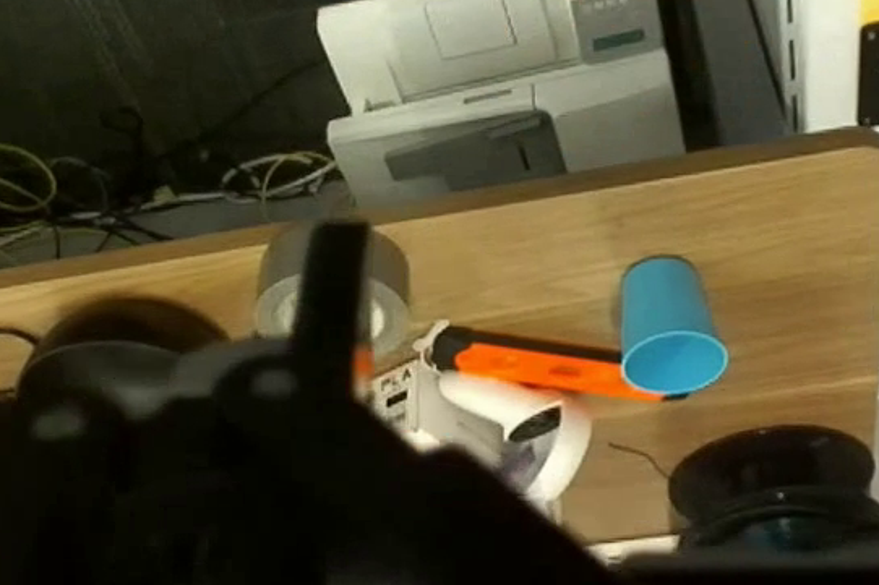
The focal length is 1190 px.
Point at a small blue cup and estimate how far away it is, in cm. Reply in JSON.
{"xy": [672, 342], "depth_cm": 81.9}
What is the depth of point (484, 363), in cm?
92.2
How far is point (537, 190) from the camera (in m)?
0.82
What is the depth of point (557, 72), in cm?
137.1
